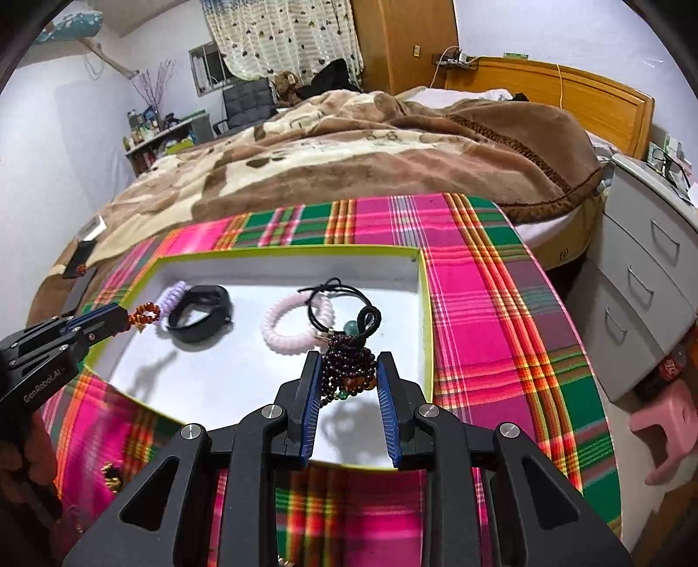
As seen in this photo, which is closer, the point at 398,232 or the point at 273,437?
the point at 273,437

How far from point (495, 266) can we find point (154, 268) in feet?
1.158

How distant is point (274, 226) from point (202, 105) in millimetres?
2568

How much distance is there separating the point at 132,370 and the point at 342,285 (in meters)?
0.211

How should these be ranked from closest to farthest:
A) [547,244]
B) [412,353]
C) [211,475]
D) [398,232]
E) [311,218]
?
[211,475] < [412,353] < [398,232] < [311,218] < [547,244]

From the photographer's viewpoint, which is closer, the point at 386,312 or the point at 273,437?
the point at 273,437

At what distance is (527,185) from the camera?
0.455 metres

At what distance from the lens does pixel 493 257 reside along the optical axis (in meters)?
0.224

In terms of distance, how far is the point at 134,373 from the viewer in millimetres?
178

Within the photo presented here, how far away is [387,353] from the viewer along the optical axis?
0.112 meters

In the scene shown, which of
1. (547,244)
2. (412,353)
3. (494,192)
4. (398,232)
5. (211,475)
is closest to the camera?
(211,475)

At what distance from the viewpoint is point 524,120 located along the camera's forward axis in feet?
1.636

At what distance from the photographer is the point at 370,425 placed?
0.457 feet

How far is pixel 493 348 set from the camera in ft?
0.532

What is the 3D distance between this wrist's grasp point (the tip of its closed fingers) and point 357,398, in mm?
36

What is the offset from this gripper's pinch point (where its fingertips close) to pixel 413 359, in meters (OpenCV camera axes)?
(0.042, 0.007, 0.036)

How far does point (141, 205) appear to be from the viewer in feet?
2.104

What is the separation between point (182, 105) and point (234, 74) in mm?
591

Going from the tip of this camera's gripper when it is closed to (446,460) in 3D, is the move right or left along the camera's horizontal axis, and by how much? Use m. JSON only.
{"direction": "right", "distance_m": 0.023}

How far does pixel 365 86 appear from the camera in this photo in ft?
6.114

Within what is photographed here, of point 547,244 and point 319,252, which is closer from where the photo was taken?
point 319,252

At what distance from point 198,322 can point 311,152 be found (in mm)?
631

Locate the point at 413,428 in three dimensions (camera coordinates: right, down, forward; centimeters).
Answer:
(1.9, 4.0, 7.0)

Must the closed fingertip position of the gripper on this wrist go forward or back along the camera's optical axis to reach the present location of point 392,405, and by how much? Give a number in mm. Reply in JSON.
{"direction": "back", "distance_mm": 49}

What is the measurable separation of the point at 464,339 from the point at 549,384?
0.072 m

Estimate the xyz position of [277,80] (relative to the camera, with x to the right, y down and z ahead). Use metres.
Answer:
(-0.596, -1.815, 1.715)

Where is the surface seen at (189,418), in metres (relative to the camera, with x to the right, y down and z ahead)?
(-0.110, 0.088, 0.149)
